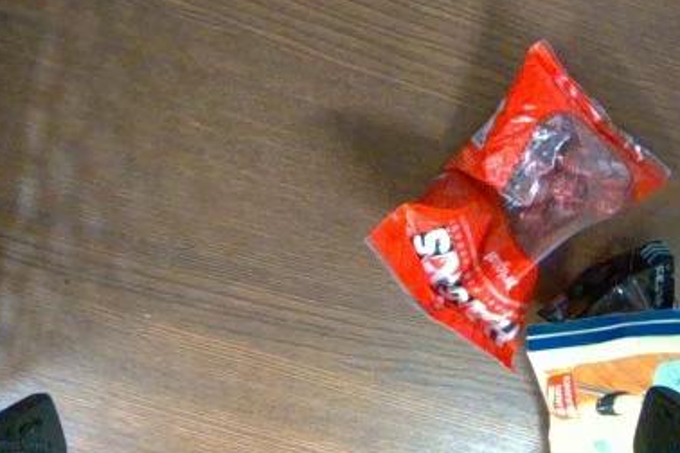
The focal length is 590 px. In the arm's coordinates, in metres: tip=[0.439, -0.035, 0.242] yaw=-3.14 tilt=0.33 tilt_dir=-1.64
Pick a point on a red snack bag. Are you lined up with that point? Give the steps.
Red snack bag: pixel (551, 169)
Where the gripper would land: (342, 220)
Error right in the image ~ 0.110 m
Error up in the image ~ 0.032 m
Image right, in the arm's axes = (cos(yaw), sin(yaw)) = (cos(-3.14), sin(-3.14)) = (-1.000, -0.002)
Image up, in the arm's axes = (-sin(yaw), cos(yaw)) = (0.002, -1.000)
Move = error right * image right + error up * image up = 0.110 * (-1.000, -0.002) + 0.032 * (0.002, -1.000) = (-0.110, -0.032) m
New position = tip + move = (0.439, -0.035) + (-0.110, -0.032) = (0.329, -0.067) m
Length of the move = sqrt((-0.110)**2 + (-0.032)**2) = 0.115 m
Lined up (within 0.02 m)? 0.115 >= 0.02, so no
